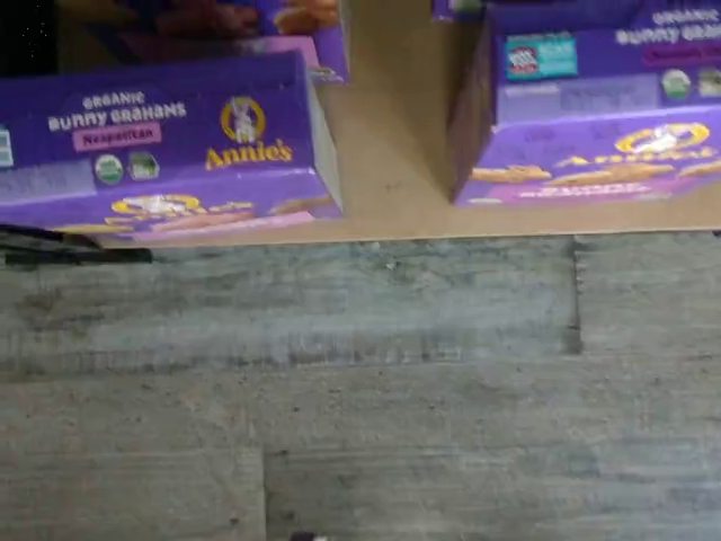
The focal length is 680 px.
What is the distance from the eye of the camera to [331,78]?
435mm

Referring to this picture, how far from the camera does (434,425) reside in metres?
0.505

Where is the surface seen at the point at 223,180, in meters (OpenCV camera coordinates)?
(-0.054, -0.037, 0.249)

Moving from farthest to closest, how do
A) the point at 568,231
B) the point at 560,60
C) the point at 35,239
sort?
the point at 568,231, the point at 35,239, the point at 560,60

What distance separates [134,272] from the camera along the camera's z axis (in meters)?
0.522

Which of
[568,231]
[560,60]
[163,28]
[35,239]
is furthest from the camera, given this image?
[568,231]

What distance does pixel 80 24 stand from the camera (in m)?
0.351

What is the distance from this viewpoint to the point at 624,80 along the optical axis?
0.242 meters

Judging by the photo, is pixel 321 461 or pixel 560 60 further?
pixel 321 461

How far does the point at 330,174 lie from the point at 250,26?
87mm

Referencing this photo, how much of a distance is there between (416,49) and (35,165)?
0.274 m

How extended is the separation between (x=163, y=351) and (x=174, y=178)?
0.298 m

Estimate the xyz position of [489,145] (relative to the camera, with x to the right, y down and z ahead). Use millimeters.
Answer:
(47, -54, 269)

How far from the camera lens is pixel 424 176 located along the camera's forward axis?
0.444 m

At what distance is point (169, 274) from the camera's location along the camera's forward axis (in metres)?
0.520

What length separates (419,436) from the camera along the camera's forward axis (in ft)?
1.656

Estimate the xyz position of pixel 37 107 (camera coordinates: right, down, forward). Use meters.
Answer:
(-0.119, -0.063, 0.246)

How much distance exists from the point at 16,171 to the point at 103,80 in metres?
0.045

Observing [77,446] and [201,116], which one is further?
[77,446]

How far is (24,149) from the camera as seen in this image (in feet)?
0.806

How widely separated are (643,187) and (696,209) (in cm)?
8.0

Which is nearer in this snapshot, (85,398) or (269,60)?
(269,60)

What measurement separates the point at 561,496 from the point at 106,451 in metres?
0.340
